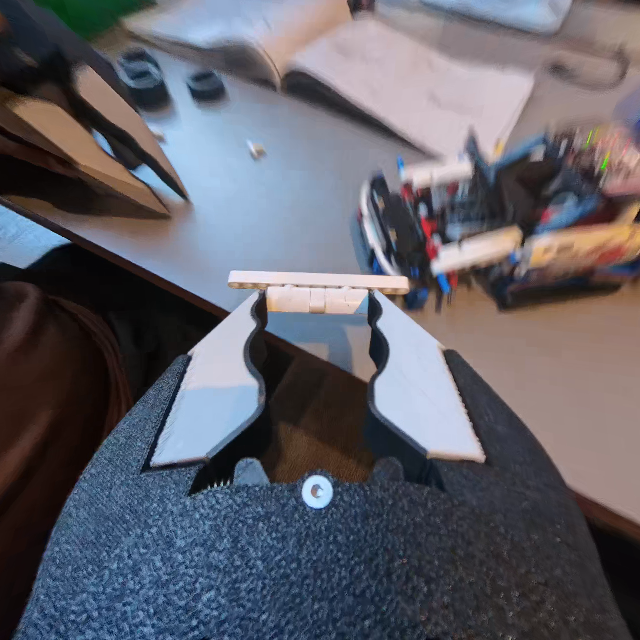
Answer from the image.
Which has the lower depth value, pixel (x=83, y=338) or pixel (x=31, y=225)? pixel (x=83, y=338)
I wonder if pixel (x=211, y=264) is further away from the camera than pixel (x=260, y=317). yep
checking depth order, pixel (x=424, y=36) or pixel (x=341, y=149) nearer the camera? pixel (x=341, y=149)
Kindly provide the distance between pixel (x=424, y=36) and pixel (x=211, y=264). (Unit: cm) Say it as you would aloud. forty-seven centimetres
Find the depth of pixel (x=406, y=216). (Unit: cm) Say it as you would aloud. twenty centimetres
If you measured straight from pixel (x=31, y=225) to pixel (x=341, y=149) with a ruler, what would you get? (Unit: cm) Say it as you would aloud. one hundred forty-seven centimetres
